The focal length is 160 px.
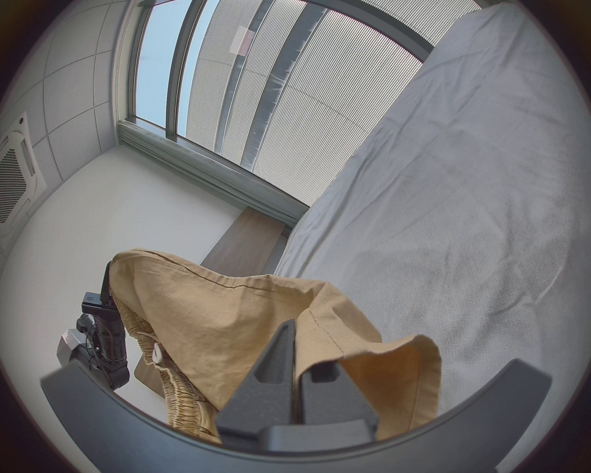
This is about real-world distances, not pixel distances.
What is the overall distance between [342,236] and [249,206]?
1169 mm

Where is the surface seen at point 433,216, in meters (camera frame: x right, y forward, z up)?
(0.183, 0.169, 0.027)

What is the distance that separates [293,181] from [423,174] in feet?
3.690

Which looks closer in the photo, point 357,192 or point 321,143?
point 357,192

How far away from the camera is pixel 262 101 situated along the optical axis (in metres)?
0.897

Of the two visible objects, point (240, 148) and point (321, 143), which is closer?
point (321, 143)

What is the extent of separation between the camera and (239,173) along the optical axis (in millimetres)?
1227

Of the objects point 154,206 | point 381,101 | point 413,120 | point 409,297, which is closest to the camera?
point 409,297

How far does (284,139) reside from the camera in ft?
3.444

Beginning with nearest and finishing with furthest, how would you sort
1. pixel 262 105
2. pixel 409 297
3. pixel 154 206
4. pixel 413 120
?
pixel 409 297, pixel 413 120, pixel 262 105, pixel 154 206

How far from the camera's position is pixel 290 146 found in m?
1.071

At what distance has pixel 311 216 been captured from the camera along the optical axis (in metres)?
1.005

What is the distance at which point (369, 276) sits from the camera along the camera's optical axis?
0.241 metres

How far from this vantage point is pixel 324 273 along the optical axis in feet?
1.325

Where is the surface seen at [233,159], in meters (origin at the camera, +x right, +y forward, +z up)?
(-0.560, 1.298, 0.695)

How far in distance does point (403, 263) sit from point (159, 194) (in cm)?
173.8

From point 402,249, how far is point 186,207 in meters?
1.527

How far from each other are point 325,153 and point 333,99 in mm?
367

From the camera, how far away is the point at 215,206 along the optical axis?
53.69 inches

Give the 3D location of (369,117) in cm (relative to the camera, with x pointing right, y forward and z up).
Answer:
(46.1, 78.6, 73.4)

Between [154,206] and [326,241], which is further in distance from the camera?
[154,206]

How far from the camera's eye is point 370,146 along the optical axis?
589 millimetres

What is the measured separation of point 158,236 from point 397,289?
4.635ft
